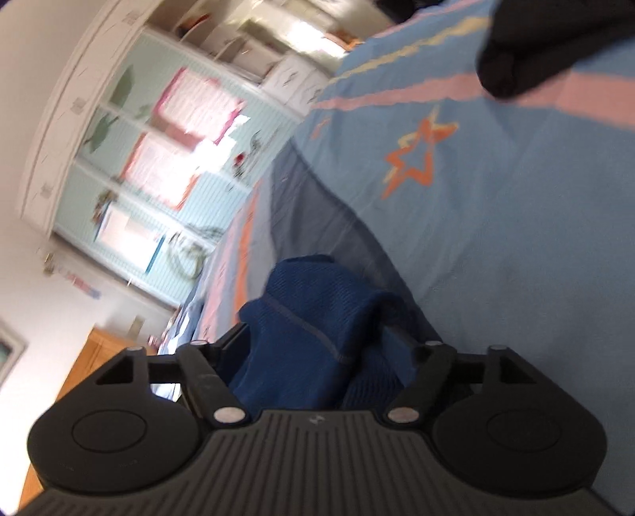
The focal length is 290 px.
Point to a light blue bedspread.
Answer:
[516,238]

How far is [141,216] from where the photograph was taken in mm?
2185

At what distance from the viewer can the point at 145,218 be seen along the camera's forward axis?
2200mm

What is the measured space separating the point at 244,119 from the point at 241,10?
0.978m

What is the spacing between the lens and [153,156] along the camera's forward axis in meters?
2.012

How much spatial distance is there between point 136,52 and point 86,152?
935mm

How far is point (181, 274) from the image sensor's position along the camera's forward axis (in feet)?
8.085

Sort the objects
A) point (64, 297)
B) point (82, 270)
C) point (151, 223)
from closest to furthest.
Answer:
1. point (64, 297)
2. point (82, 270)
3. point (151, 223)

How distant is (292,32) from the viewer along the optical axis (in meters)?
2.130

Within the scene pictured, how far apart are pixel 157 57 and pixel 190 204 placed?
127.9 centimetres

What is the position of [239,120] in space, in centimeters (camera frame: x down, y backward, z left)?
(-103.9, -203.8, 60.1)

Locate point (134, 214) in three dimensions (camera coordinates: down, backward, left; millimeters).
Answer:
(-367, -2164, 1557)

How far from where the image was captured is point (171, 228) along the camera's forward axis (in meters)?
2.285

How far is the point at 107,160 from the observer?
6.302 feet

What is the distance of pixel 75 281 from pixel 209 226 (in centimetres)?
122.7

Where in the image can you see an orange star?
(417, 163)

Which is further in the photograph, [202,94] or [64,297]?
[202,94]

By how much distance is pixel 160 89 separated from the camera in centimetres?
179.6

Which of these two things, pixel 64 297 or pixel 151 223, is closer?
pixel 64 297
